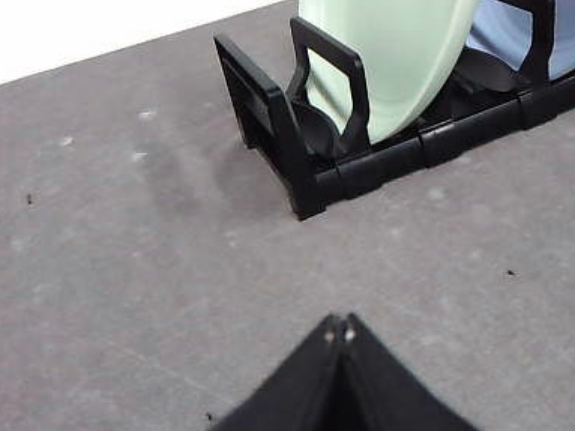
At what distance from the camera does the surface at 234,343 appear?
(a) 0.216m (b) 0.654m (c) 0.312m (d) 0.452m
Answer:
c
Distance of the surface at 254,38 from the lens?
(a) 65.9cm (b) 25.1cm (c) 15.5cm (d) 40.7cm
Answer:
a
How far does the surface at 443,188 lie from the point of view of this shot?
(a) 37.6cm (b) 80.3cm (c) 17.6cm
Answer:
a
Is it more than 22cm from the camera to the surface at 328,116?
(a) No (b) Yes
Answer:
b
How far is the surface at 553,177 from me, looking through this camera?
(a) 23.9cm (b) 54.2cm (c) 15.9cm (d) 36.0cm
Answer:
d
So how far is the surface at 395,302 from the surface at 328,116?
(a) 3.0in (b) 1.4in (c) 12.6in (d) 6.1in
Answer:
d
